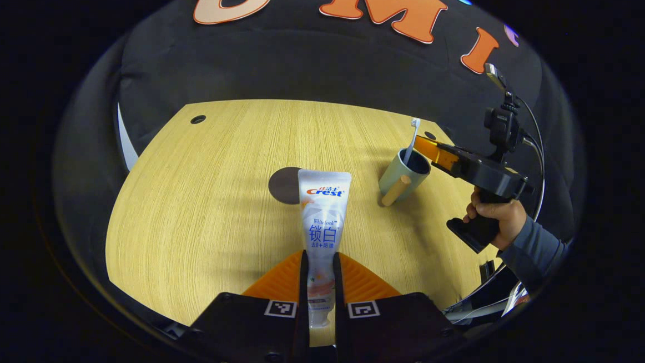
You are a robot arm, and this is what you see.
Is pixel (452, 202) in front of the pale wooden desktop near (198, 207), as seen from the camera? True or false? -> False
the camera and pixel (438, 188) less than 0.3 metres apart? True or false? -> False
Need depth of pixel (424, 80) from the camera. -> 0.588 metres
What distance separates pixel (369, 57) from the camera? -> 0.512 metres
